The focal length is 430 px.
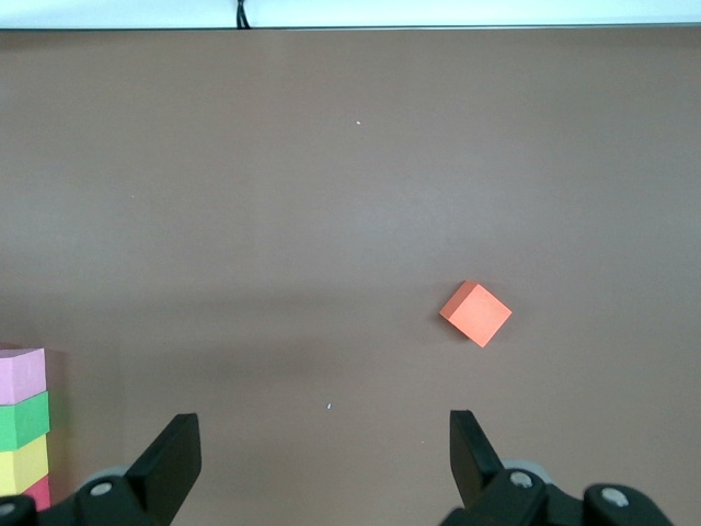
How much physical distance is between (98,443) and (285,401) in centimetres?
28.3

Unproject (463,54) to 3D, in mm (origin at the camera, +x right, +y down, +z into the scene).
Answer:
(157, -299, 598)

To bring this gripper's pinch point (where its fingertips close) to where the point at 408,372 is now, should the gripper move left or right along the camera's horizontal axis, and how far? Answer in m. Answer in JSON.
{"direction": "right", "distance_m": 0.090}

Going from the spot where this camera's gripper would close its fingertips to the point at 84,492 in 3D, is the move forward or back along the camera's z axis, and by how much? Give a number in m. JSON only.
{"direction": "back", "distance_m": 0.062}

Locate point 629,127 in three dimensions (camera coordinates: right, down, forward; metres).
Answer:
(0.396, -0.197, 0.602)

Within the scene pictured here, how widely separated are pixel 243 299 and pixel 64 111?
372 millimetres

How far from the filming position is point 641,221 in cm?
60.6

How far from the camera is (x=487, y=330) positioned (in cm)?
55.2

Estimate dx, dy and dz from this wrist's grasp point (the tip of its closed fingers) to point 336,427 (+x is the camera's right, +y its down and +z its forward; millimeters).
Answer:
(-13, 178, 452)

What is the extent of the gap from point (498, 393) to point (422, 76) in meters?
0.470

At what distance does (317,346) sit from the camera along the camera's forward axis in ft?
2.005

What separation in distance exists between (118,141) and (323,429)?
1.666ft

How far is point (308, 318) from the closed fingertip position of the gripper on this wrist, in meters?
0.449

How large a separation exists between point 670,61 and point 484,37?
0.268m

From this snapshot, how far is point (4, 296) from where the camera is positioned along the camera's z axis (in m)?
0.608

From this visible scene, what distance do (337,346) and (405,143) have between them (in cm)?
30.7

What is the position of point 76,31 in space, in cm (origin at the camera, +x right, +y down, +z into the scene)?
(-39.4, -33.2, 59.7)

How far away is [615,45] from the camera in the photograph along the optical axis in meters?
0.598

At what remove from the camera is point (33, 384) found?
1.924 ft

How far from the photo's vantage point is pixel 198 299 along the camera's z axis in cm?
60.9

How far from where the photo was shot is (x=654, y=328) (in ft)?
2.006

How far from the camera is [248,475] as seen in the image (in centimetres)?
61.7
